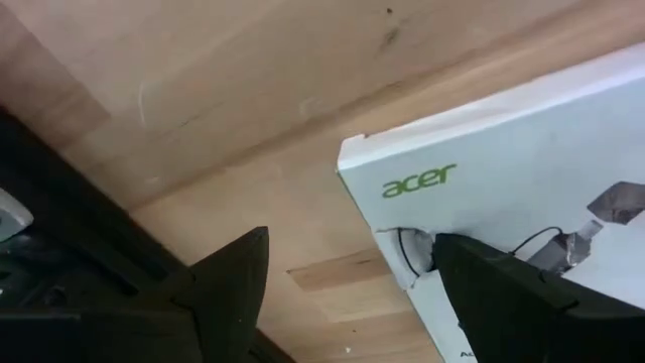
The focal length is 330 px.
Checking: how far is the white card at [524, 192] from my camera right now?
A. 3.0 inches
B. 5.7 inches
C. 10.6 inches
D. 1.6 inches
A. 3.0 inches
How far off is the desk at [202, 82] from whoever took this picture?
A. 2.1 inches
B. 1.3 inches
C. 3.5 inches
C. 3.5 inches
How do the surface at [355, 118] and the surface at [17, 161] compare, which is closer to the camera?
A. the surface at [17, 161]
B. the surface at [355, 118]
B. the surface at [355, 118]
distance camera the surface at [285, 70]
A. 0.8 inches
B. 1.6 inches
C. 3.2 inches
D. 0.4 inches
C. 3.2 inches
